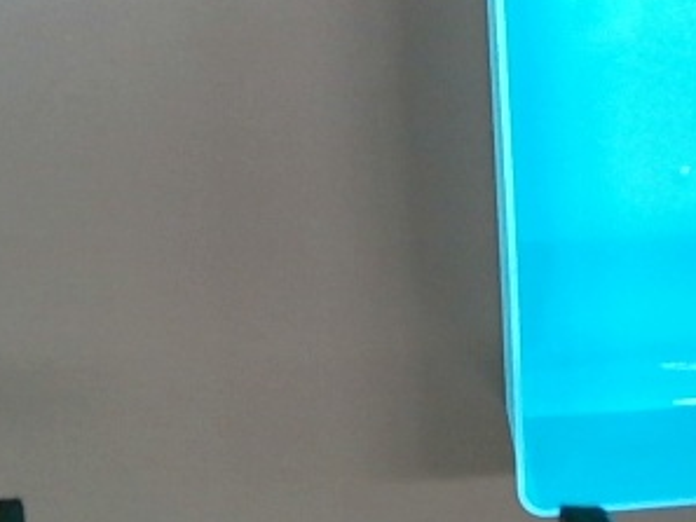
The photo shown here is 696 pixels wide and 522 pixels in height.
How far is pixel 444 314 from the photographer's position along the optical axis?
0.562m

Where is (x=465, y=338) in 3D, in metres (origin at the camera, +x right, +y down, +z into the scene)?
(0.073, 0.047, 0.565)

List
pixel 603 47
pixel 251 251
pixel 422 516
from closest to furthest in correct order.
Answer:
1. pixel 603 47
2. pixel 251 251
3. pixel 422 516

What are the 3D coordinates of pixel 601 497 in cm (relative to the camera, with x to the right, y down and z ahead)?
(13.3, 12.3, 48.2)

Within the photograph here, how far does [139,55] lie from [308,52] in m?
0.099

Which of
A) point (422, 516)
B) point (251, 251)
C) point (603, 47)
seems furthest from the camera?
point (422, 516)

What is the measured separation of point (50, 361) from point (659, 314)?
37.9 cm

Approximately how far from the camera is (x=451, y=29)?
521 millimetres

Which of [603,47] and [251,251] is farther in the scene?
[251,251]

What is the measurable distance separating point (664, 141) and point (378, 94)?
6.79 inches

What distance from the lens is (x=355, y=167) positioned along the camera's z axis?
21.32 inches

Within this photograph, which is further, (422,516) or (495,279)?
(422,516)

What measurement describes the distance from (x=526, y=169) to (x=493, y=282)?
0.072 metres

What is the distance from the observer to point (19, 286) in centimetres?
56.3

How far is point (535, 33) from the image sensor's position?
20.49 inches

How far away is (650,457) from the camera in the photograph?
1.696ft

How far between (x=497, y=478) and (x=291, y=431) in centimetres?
13.5

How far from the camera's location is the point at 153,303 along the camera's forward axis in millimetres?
564

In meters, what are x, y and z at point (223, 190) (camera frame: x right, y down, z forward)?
(-0.075, -0.043, 0.546)

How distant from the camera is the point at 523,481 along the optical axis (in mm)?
480

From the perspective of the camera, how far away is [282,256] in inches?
21.87

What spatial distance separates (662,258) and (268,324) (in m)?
0.244
